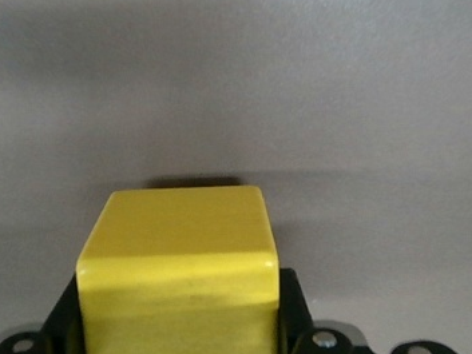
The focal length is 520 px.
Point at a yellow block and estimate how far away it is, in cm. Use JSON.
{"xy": [179, 263], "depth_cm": 12.8}
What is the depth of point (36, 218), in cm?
18.3
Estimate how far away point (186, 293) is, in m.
0.128
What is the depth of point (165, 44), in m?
0.174
